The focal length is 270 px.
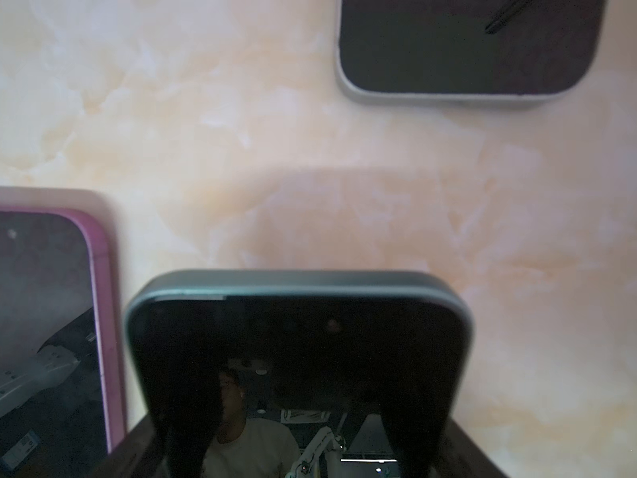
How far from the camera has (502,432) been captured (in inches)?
4.01

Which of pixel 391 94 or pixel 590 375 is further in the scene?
pixel 590 375

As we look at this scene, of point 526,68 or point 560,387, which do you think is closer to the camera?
point 526,68

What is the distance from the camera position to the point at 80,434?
9.3cm

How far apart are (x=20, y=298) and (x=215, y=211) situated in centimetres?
7.4

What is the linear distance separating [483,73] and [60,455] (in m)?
0.19

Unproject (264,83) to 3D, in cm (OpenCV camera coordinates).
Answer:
(-1.7, -4.6, 8.3)

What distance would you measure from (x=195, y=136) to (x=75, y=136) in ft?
0.14

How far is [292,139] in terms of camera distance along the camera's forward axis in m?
0.09

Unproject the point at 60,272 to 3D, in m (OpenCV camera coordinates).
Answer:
(-0.087, 0.010, 0.082)

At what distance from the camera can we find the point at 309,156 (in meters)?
0.09

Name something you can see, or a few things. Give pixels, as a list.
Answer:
- teal-edged phone (298,285)

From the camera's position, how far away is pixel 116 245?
3.50 inches

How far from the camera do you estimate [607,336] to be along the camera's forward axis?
0.10 metres

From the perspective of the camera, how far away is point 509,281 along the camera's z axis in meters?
0.09

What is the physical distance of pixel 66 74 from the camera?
81 mm

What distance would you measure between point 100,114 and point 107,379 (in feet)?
0.28
